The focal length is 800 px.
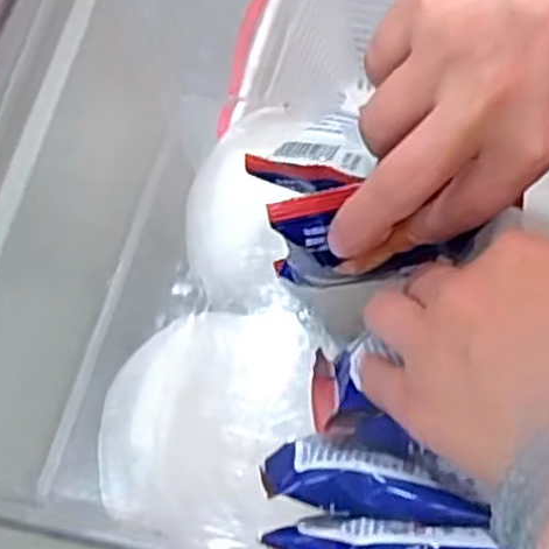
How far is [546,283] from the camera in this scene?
0.222 meters

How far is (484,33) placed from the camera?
23.3 centimetres

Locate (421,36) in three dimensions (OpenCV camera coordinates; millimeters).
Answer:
(46, -75, 244)

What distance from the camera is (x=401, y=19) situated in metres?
0.251

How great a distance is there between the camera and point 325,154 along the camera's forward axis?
316 millimetres

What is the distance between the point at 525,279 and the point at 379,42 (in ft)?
0.311

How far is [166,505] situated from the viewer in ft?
1.175

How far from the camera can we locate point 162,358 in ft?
1.268

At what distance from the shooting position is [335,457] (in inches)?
10.75

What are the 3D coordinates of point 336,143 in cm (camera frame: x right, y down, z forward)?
(2.5, -5.2, 31.8)

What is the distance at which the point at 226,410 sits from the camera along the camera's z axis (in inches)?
14.70

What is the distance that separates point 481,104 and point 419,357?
80mm

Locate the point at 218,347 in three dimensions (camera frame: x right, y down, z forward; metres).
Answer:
(-0.025, 0.034, 0.384)

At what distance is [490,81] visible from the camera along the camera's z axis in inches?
9.17

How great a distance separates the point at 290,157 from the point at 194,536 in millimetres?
164

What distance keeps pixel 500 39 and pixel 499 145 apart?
1.26 inches
